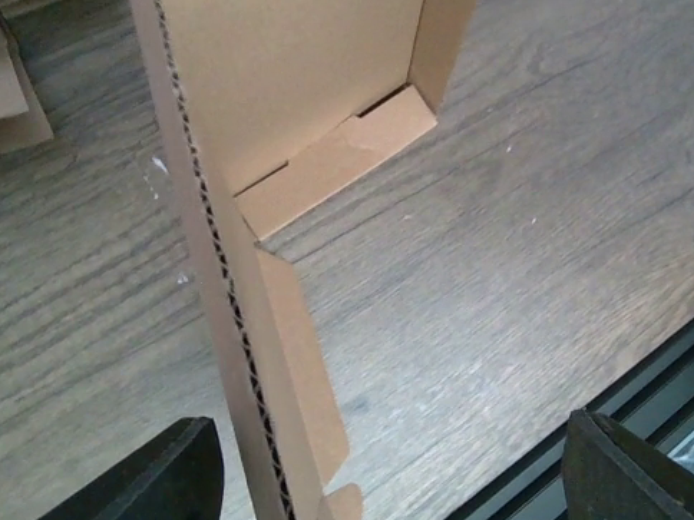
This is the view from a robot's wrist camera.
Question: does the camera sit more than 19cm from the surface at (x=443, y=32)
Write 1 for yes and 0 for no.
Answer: 1

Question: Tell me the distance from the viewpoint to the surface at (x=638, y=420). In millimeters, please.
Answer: 366mm.

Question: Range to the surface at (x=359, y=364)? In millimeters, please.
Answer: 329mm.

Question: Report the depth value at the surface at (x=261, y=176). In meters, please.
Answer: 0.315m.

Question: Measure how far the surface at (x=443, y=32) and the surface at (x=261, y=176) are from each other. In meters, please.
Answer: 0.124m.

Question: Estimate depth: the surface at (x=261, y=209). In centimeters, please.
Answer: 31.6cm.

